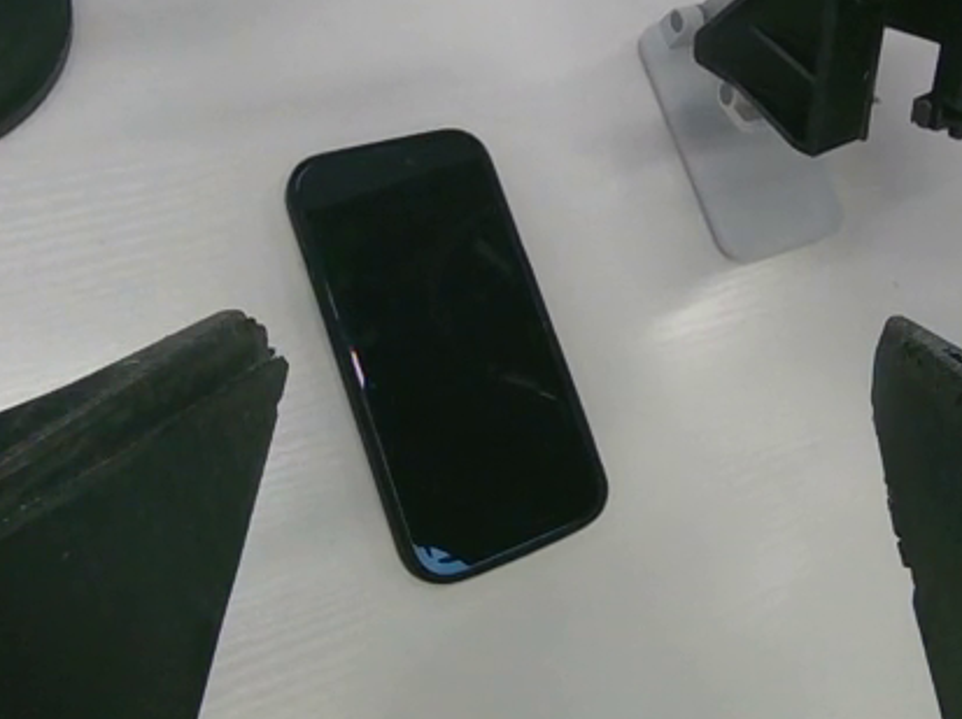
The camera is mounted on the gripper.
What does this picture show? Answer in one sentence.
A smartphone with its screen off lies on a flat surface between two dark gripper fingers, with a flat base of some stand or device at the upper right.

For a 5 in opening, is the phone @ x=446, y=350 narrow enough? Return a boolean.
true

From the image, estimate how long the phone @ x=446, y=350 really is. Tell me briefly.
Best guess, 5.9 in.

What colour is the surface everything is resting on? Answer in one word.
White

